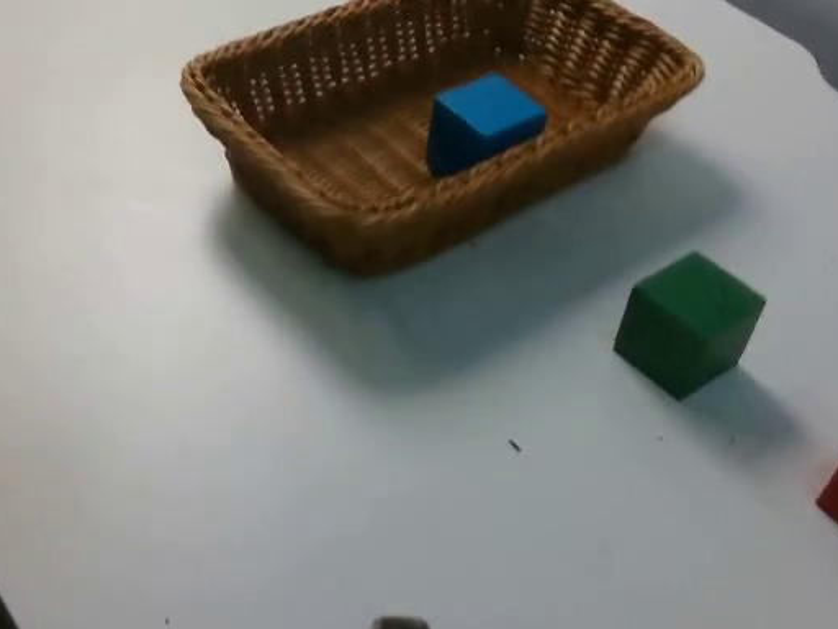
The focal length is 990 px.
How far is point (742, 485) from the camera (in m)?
0.504
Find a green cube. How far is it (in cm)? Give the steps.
Pixel: (688, 321)
Endpoints: (648, 378), (724, 269)
Span in the image = √((724 - 648)² + (378 - 269)²) = 133 px
Real span ≈ 6.8 cm
Distance = focal length × real span / span in the image = 990 × 6.8 / 133 = 50.6 cm
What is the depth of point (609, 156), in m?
0.654
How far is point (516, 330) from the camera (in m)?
0.568
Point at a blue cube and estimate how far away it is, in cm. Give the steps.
Pixel: (485, 120)
Endpoints: (430, 141), (529, 95)
Span in the image = √((529 - 430)² + (141 - 95)²) = 109 px
Real span ≈ 6.5 cm
Distance = focal length × real span / span in the image = 990 × 6.5 / 109 = 59.0 cm
